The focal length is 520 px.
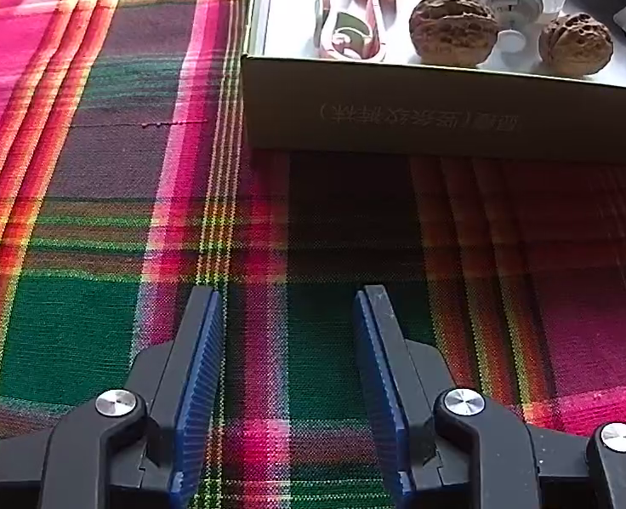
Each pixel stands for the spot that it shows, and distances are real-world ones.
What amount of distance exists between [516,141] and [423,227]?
41 mm

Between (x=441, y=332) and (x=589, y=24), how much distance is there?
5.05 inches

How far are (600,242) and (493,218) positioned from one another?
36 millimetres

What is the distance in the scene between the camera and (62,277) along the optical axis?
0.438 feet

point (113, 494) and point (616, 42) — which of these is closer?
point (113, 494)

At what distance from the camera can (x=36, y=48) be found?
0.184 meters

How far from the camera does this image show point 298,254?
0.141 m

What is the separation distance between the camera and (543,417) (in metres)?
0.119

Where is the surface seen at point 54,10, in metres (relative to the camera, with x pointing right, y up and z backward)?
(-0.117, 0.106, -0.196)

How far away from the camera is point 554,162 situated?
15.9cm

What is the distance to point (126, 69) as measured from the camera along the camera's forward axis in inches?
6.90

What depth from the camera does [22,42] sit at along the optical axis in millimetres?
186

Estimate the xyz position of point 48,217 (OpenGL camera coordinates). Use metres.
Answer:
(-0.079, 0.009, -0.143)

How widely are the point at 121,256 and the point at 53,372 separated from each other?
0.123 ft

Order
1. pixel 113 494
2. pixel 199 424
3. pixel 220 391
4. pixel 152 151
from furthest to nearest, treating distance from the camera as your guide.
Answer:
pixel 152 151
pixel 220 391
pixel 199 424
pixel 113 494

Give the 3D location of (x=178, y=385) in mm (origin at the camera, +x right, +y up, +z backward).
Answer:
(-23, -23, -88)

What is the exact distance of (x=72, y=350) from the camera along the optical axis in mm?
123

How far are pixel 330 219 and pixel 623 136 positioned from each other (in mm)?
99

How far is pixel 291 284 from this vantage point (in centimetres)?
13.6

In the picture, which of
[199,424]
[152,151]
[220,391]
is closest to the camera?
[199,424]

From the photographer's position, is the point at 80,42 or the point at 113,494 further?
the point at 80,42

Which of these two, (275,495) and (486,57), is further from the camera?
(486,57)

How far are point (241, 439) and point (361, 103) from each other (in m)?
0.092
